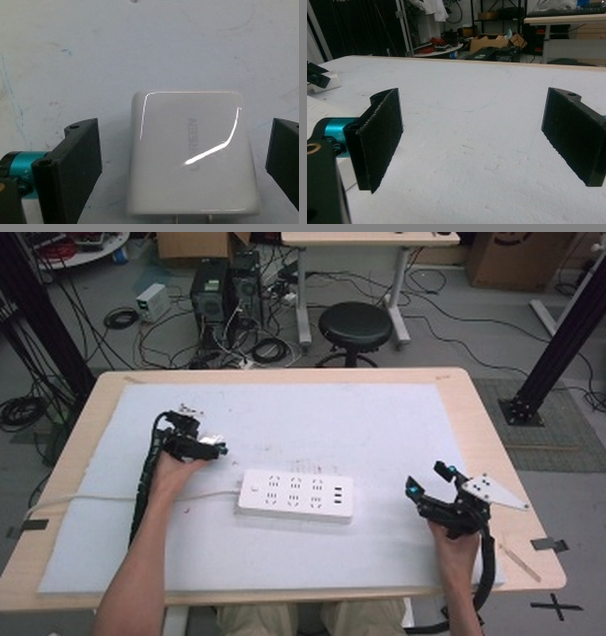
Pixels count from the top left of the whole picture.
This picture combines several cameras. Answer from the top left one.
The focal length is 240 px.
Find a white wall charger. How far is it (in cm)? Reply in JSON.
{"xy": [193, 153], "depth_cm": 8.7}
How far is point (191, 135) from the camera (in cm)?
8.9
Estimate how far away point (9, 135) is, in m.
0.118
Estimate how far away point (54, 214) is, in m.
0.066
